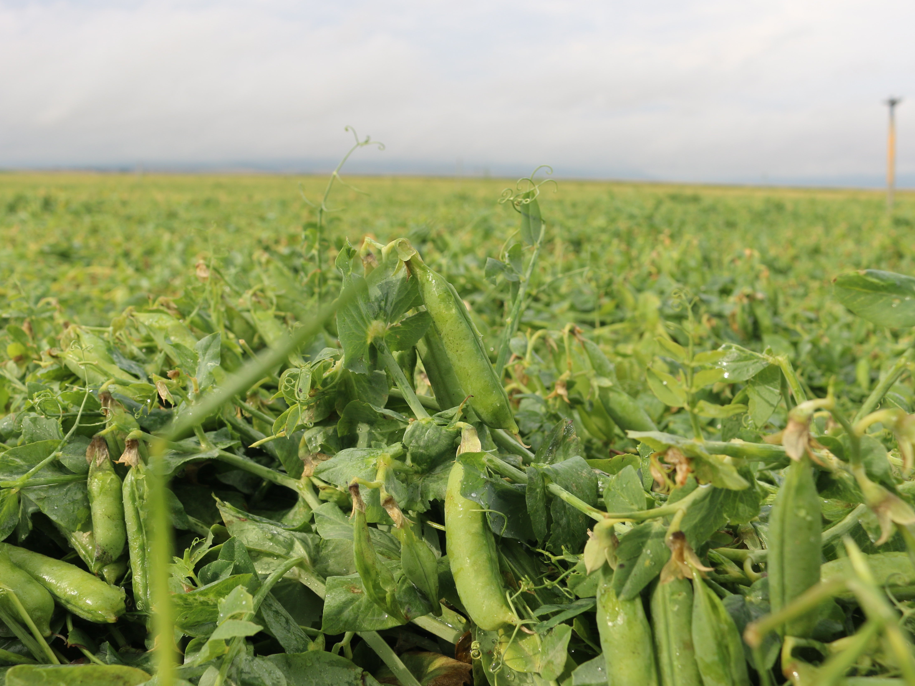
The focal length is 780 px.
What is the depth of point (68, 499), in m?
0.36
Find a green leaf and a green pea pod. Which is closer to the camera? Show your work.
Green leaf: at (885, 298), depth ≈ 28.0 cm
Green pea pod: at (473, 549), depth ≈ 31.4 cm
Depths: 28.0 < 31.4
Closer to the camera: green leaf
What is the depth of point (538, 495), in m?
0.32
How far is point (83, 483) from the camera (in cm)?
36.9
